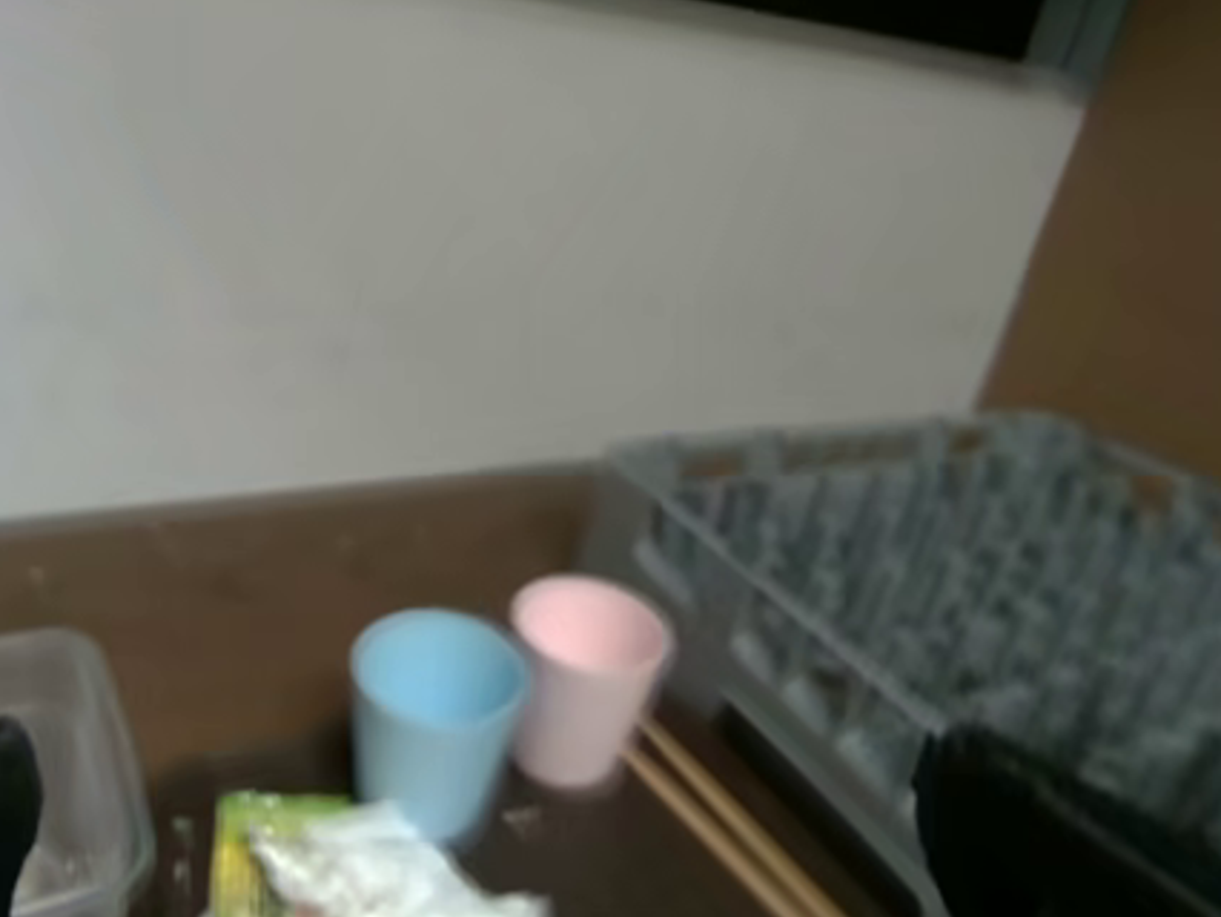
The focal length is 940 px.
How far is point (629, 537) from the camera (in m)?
0.578
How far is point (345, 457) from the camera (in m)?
0.706
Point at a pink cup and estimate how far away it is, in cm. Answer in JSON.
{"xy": [589, 629], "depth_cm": 48.0}
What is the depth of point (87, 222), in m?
0.553
